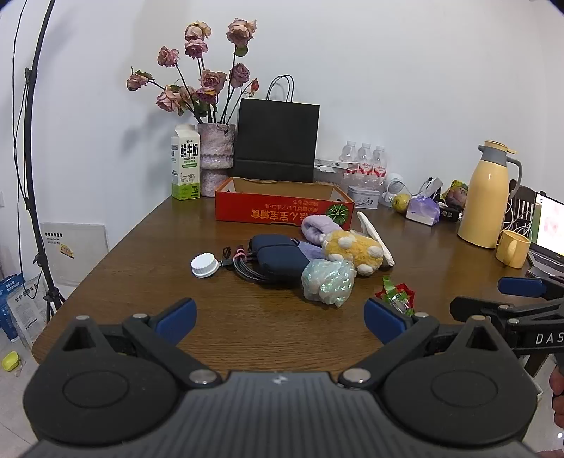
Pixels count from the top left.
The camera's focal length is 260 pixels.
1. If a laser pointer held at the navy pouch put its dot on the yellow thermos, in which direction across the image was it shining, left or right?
Right.
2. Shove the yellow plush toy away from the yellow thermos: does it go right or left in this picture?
Left.
